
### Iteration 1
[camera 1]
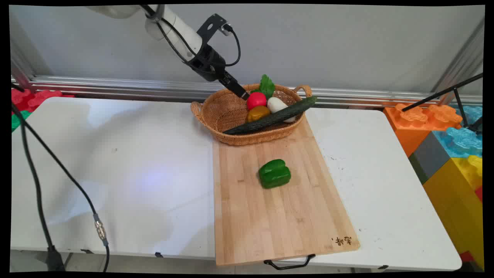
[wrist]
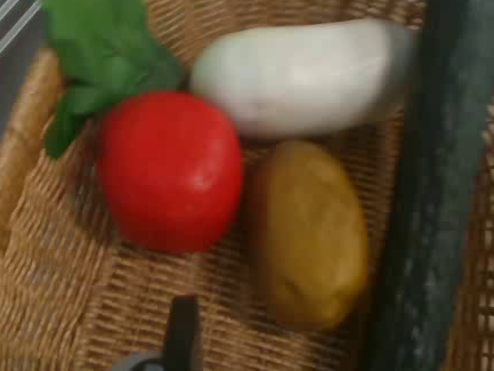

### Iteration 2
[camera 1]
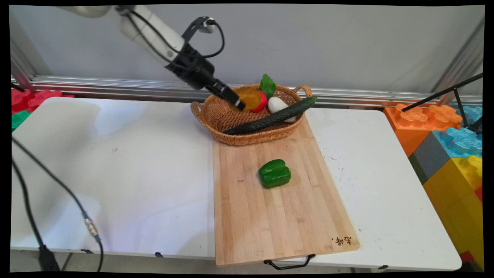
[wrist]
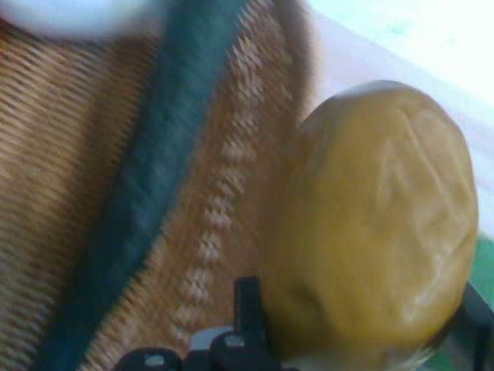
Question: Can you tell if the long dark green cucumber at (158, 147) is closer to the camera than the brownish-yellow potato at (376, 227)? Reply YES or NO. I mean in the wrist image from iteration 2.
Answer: NO

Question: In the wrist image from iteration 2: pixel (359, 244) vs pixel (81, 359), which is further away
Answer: pixel (81, 359)

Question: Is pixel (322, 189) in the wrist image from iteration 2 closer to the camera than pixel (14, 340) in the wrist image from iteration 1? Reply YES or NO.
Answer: YES

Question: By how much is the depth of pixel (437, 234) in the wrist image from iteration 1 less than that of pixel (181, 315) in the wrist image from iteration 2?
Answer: 4.7 centimetres

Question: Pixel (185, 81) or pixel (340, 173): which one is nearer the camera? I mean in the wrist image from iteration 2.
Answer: pixel (340, 173)

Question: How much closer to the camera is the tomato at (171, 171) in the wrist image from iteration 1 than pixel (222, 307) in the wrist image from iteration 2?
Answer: 5.3 centimetres

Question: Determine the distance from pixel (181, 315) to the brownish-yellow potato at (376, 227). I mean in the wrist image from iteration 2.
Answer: 22.2 centimetres

